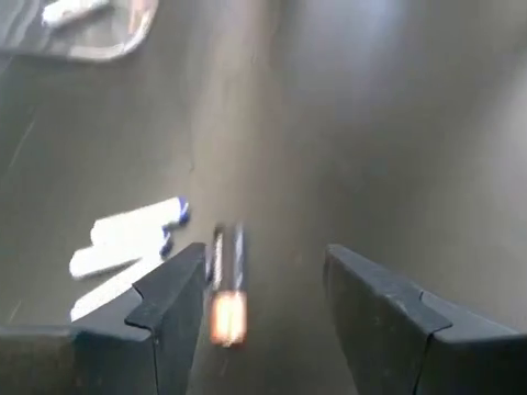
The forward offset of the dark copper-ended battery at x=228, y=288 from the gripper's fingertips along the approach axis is 3.4 cm.
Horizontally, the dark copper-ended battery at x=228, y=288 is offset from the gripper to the left.
